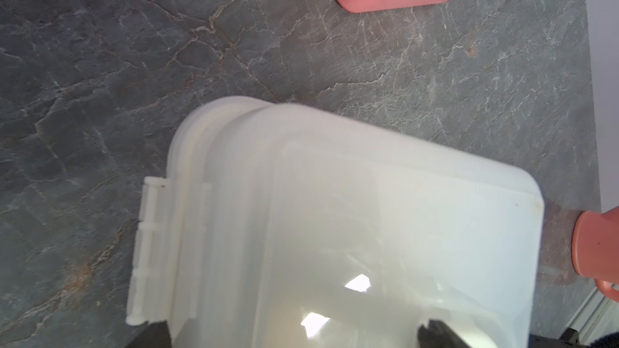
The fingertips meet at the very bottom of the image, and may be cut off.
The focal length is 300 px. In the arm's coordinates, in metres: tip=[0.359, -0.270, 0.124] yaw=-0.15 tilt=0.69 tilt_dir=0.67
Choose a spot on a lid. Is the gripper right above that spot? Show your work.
Lid: pixel (305, 312)
Going straight down, the gripper lands at: (290, 340)
Offset right in the image ≈ -0.002 m
Offset up in the image ≈ 0.014 m
Image right, in the arm's axes = (cos(yaw), sin(yaw)) = (cos(-0.15), sin(-0.15)) = (0.989, -0.149)
Image up, in the arm's axes = (-sin(yaw), cos(yaw)) = (0.149, 0.989)
Move = offset right × image right + offset up × image up = -0.002 × (0.989, -0.149) + 0.014 × (0.149, 0.989) = (0.000, 0.014) m
Target = tip + move = (0.359, -0.270) + (0.000, 0.014) = (0.359, -0.256) m
Distance to move = √(0.000² + 0.014²) = 0.014 m
Lined up (within 0.02 m)? 0.014 < 0.02, so yes
